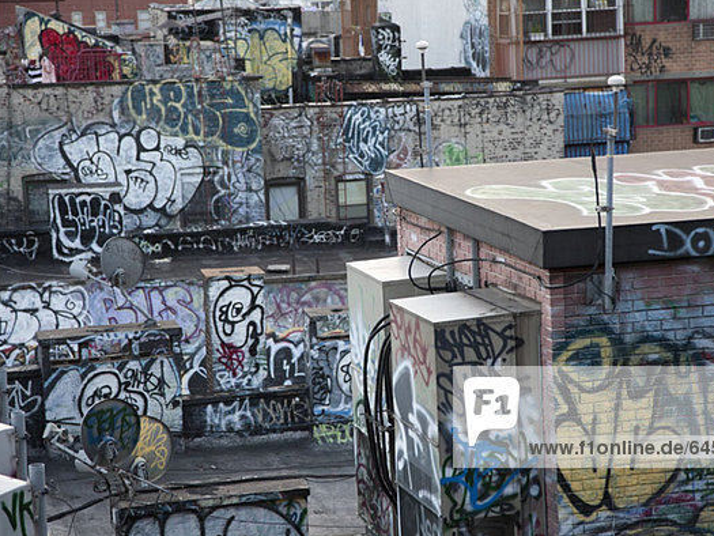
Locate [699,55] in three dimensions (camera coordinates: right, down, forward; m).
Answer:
(10.35, -6.43, 37.58)

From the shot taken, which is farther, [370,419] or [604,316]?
[370,419]

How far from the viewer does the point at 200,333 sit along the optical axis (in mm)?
21217

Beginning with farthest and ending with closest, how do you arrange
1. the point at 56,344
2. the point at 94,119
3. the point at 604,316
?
1. the point at 94,119
2. the point at 56,344
3. the point at 604,316

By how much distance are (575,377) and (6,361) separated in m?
13.1

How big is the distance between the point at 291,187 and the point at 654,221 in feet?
72.2

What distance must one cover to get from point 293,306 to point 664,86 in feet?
66.1

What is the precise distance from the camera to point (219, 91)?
93.8 feet

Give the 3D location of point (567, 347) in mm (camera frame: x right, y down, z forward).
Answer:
(1526, 576, 9016)

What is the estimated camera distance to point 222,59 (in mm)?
31722

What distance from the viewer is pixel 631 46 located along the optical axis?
37.0 meters

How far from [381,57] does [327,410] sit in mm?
21122

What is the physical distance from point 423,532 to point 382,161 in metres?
21.3

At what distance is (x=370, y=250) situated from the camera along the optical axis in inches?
1048

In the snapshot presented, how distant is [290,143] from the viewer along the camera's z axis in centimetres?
3016

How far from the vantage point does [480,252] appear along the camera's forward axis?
1033cm

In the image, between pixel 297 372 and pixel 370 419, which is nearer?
pixel 370 419

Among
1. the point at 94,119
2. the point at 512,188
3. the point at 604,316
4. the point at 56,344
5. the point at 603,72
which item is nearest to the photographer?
the point at 604,316

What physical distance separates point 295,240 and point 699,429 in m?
17.4

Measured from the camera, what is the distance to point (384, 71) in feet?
121

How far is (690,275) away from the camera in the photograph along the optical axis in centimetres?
913

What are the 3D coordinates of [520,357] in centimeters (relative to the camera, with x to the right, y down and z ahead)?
(120, 66, 920)

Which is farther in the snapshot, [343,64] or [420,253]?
[343,64]
